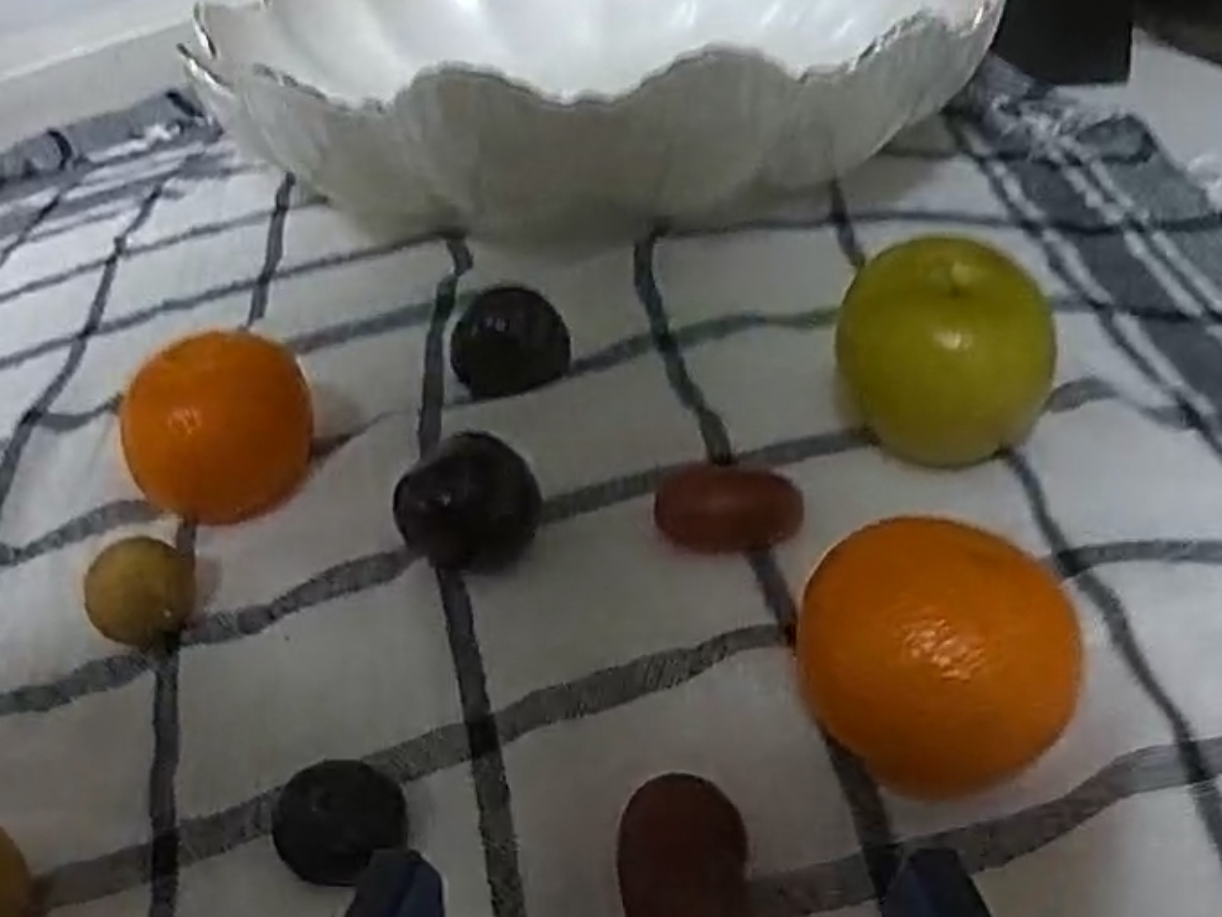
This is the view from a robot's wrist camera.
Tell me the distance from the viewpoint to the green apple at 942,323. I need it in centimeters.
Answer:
Its depth is about 21.1 centimeters.
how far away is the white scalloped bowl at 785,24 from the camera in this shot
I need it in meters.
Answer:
The depth is 0.416 meters.
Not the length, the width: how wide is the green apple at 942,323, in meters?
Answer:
I'd say 0.045 meters.
